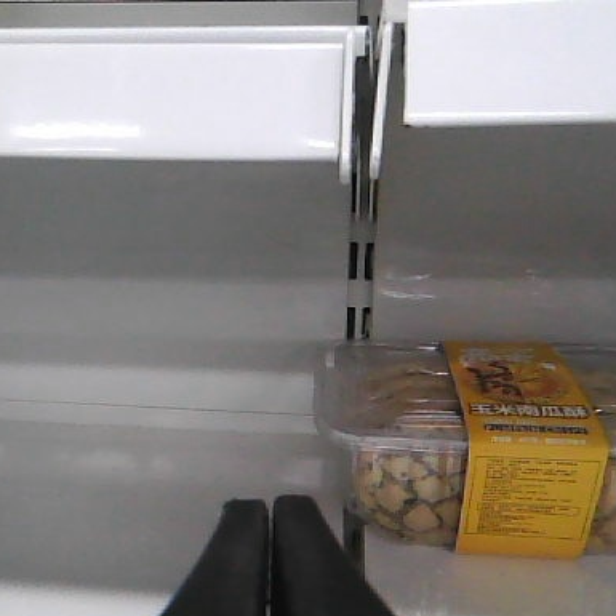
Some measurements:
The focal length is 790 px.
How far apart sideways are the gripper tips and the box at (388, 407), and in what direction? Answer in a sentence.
Taken left-right from the claw, the box at (388, 407) is located 3.1 in to the right.
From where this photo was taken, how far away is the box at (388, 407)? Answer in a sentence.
The range from the camera to the box at (388, 407) is 18.7 in.
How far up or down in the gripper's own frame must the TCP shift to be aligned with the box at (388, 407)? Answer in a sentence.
The gripper's vertical error to the box at (388, 407), expressed in its own frame, is 5.0 in down.
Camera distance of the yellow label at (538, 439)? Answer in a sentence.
By my estimate, the yellow label at (538, 439) is 16.7 in from the camera.
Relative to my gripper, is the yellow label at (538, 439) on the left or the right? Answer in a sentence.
In the photo, the yellow label at (538, 439) is found to the right of the gripper.
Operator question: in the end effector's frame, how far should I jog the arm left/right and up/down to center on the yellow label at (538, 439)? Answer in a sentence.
To line the gripper up with the yellow label at (538, 439) in its own frame, it should move 5.9 in to the right and 4.8 in down.
